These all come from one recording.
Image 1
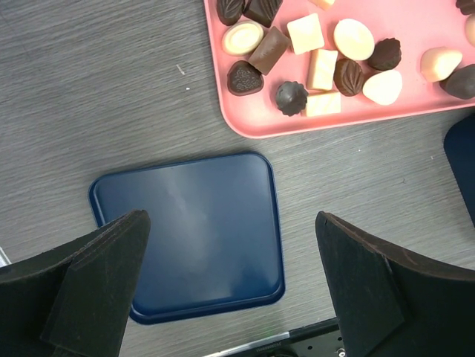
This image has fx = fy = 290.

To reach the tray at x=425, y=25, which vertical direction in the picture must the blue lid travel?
up
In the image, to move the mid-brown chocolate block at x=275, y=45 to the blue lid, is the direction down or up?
down
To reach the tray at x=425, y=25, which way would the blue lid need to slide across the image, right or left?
right
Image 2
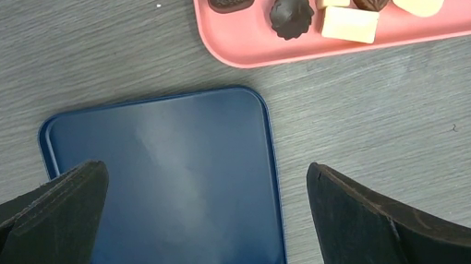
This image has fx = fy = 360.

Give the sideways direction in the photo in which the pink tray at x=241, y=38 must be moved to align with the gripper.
left
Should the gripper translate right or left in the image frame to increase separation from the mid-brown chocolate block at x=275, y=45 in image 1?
left
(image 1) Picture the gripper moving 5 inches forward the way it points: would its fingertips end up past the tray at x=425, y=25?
no
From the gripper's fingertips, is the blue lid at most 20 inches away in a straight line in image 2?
yes
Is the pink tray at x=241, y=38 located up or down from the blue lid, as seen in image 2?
up
